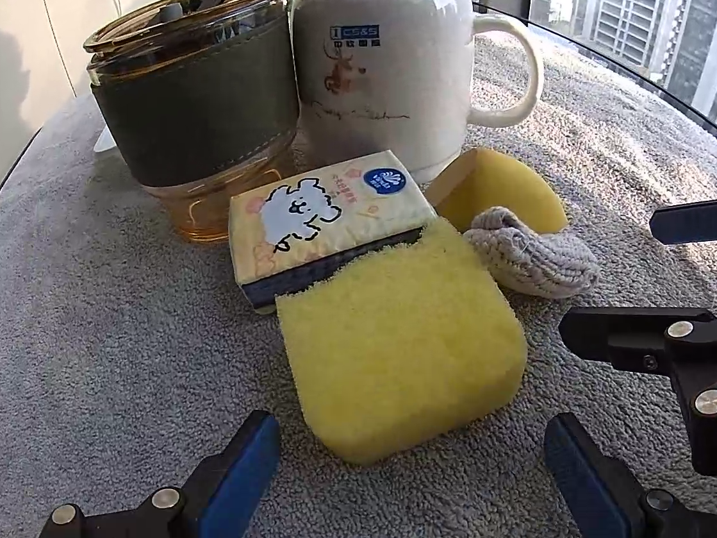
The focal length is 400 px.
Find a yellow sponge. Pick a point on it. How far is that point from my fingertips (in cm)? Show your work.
Where the fingertips would meet: at (408, 415), depth ~ 13.1 cm
Yellow sponge: at (407, 346), depth ~ 10.9 cm
Forward = object depth - fingertip depth = 10.9 - 13.1 = -2.2 cm
Right of the fingertips ~ 0.0 cm
Down from the fingertips ~ -2.5 cm
Straight-line distance = sqrt(forward**2 + right**2 + down**2) = sqrt((-2.2)**2 + 0.0**2 + (-2.5)**2) = 3.3 cm
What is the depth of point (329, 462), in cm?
11.4
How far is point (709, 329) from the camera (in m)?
0.077
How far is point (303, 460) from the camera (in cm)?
11.4
